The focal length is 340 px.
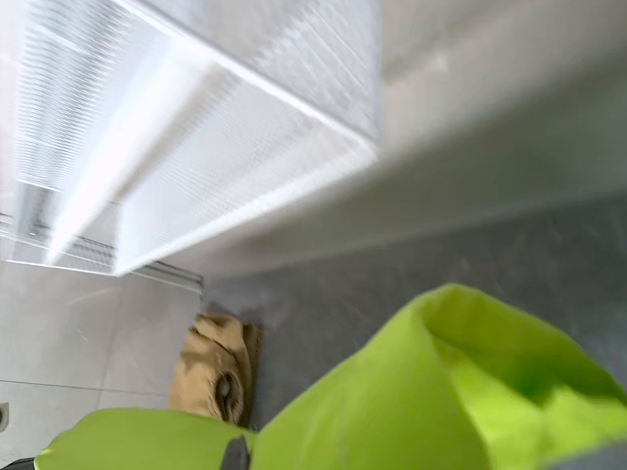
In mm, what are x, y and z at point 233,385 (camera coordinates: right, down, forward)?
(-147, 253, 581)

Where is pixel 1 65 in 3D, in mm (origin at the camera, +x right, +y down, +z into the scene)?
(-266, -137, 257)

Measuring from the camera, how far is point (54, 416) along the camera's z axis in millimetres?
602

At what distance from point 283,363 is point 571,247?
15.44 inches

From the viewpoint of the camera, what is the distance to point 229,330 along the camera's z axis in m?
0.637

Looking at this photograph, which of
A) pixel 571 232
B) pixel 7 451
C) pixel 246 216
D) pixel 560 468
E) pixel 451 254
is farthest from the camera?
pixel 7 451

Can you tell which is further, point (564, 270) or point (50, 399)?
point (50, 399)

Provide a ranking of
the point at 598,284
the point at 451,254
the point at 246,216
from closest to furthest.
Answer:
the point at 246,216 → the point at 598,284 → the point at 451,254

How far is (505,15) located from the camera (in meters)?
0.236

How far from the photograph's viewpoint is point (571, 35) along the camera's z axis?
9.77 inches

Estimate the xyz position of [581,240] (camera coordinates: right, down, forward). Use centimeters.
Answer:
(23.0, 0.7, 35.4)

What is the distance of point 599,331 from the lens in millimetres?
325

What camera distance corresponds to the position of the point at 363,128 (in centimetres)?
14.4

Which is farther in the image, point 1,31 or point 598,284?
point 598,284

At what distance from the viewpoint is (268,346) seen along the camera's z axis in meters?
0.600

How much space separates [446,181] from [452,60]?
0.153 m

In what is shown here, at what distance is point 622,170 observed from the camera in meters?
0.349

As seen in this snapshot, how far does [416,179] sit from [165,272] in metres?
0.656

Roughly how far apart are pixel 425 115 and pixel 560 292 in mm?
193

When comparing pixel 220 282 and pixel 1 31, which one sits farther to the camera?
pixel 220 282

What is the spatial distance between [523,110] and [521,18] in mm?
83

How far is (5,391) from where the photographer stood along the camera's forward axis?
550 millimetres

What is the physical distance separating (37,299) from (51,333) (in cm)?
7.4
